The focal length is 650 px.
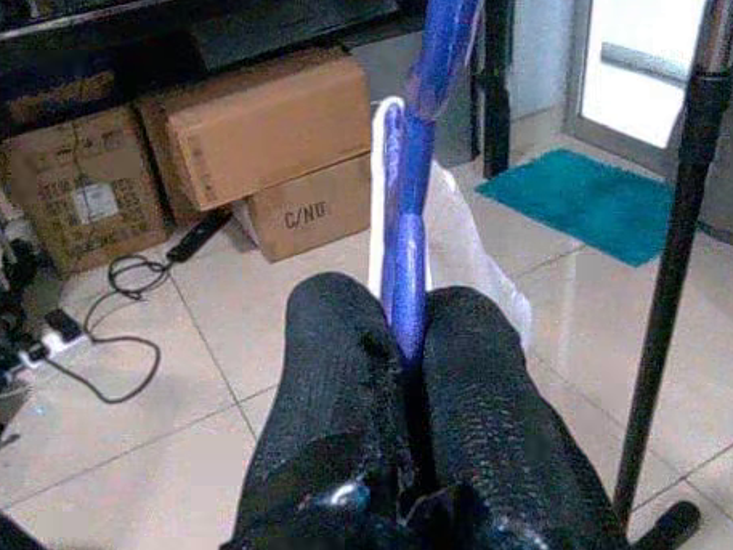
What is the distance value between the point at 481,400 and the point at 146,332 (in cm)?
139.0

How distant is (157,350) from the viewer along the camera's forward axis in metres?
1.32

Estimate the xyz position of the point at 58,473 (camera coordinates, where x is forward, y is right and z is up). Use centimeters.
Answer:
(111.3, -53.4, -34.4)

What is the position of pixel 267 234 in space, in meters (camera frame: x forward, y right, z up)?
(1.440, -0.224, 0.091)

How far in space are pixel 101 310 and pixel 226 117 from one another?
0.53m

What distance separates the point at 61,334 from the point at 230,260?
0.40m

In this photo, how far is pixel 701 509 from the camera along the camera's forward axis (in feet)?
3.13

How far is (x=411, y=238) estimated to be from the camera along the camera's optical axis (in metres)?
0.09

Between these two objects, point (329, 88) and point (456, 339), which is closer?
point (456, 339)

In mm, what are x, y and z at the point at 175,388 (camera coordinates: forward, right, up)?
(1226, -364, -215)

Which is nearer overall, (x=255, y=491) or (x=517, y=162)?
(x=255, y=491)

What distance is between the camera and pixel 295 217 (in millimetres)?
1447

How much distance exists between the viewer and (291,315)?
0.318 ft

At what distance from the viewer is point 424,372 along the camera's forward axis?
0.08m

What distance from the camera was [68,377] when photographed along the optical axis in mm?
1297

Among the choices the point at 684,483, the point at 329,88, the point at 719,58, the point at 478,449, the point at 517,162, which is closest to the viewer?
the point at 478,449

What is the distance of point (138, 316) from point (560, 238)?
0.95 meters

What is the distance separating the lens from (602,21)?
161.9cm

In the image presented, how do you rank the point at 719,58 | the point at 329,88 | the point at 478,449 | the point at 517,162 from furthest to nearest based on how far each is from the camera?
the point at 517,162, the point at 329,88, the point at 719,58, the point at 478,449

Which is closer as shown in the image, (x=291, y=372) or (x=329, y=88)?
(x=291, y=372)

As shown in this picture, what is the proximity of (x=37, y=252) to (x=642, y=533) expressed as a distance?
1457mm

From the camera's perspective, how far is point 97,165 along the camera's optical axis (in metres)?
1.49
